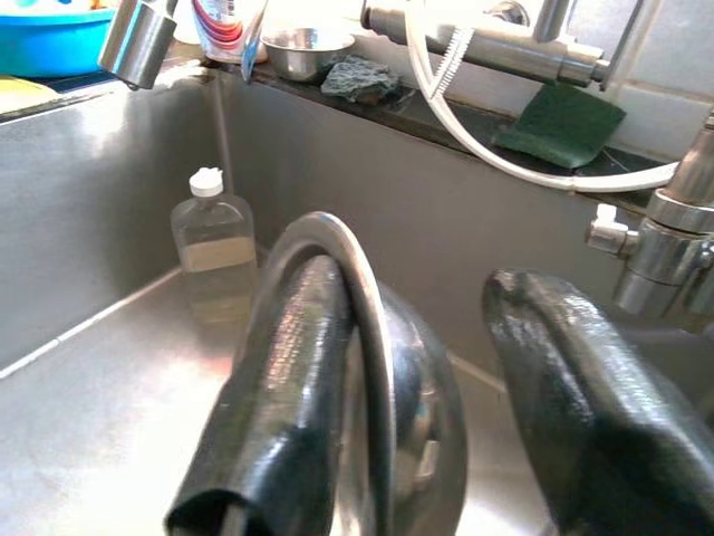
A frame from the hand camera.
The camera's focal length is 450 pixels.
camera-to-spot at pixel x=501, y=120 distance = 34.5 centimeters
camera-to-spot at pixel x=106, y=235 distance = 45.4 centimeters
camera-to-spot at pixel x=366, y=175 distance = 42.1 centimeters
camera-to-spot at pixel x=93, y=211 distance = 43.2 centimeters
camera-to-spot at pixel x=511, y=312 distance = 8.3 centimeters
